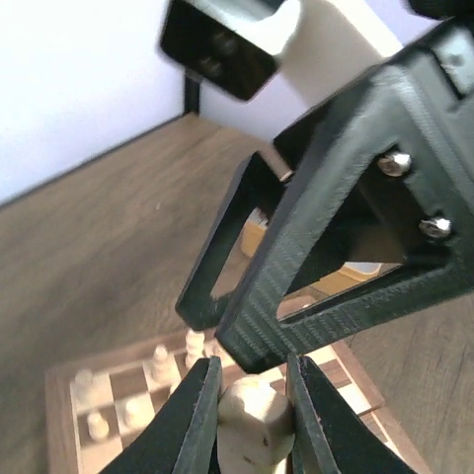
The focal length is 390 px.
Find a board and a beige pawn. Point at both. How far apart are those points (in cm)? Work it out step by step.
Board: pixel (122, 370), depth ≈ 36.2 cm
Beige pawn: pixel (98, 425), depth ≈ 31.2 cm
Gap across the image ≈ 2.8 cm
Depth gap = 36.2 - 31.2 = 5.0 cm
Straight-line distance = √(gap across the image² + depth gap²) = √(2.8² + 5.0²) = 5.7 cm
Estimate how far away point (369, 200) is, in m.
0.12
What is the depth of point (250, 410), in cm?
7.7
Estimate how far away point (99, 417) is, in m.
0.32
